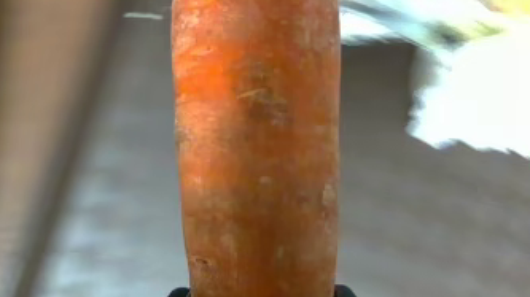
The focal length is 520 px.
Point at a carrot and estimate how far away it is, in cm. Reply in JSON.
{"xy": [257, 26], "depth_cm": 7.6}
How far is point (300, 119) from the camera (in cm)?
7.7
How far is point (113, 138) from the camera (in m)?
0.221
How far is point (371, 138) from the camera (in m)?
0.231
